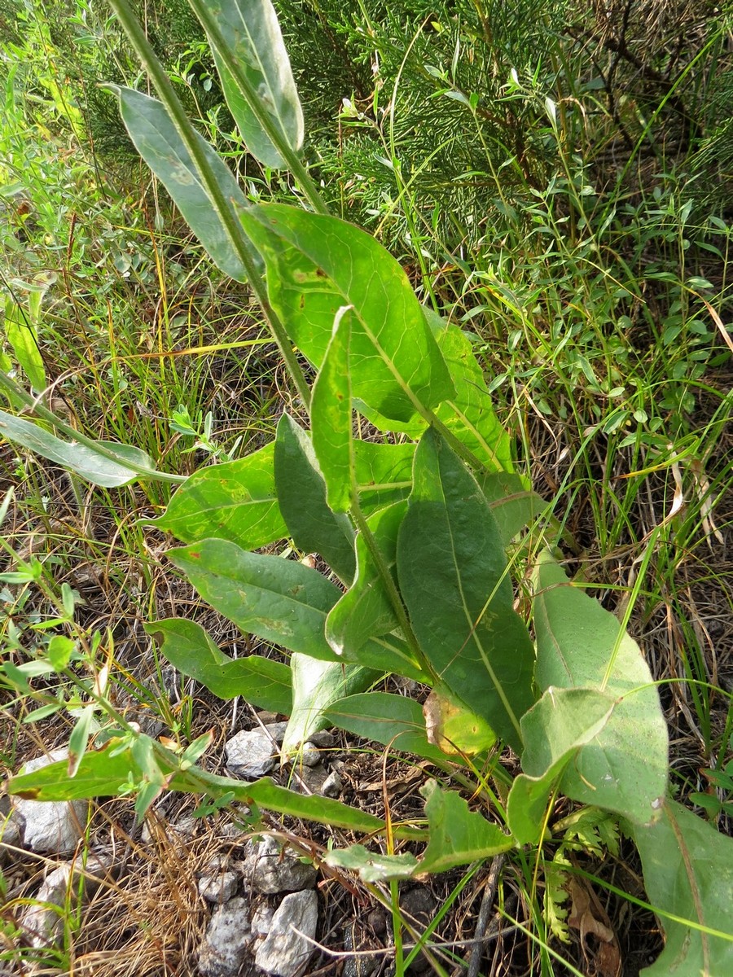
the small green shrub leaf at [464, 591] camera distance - 393 millimetres.
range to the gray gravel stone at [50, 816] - 480 millimetres.
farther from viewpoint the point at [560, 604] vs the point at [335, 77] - The point at [335, 77].
